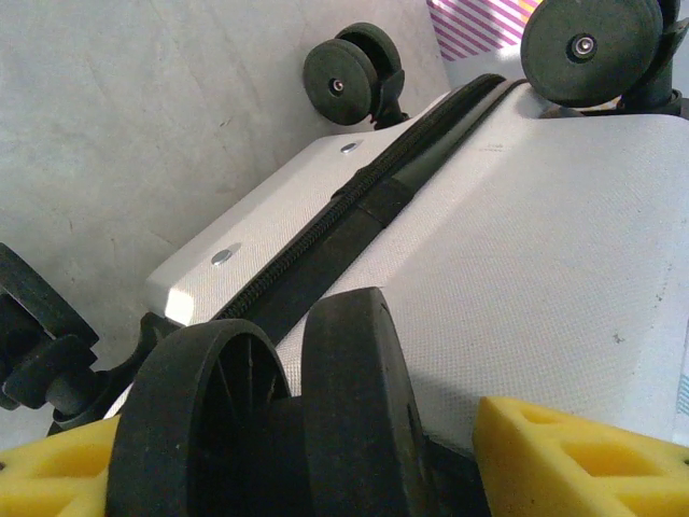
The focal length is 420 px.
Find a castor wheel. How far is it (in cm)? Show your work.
Position in the image: (352, 70)
Edge pixels: (303, 80), (403, 73)
Apparent span = √((403 - 303)² + (80 - 73)²) = 100 px
Actual span ≈ 6.9 cm
Depth = focal length × actual span / apparent span = 420 × 6.9 / 100 = 29.0 cm
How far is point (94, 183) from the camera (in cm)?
21.6
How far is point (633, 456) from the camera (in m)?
0.065
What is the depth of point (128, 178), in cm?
22.8
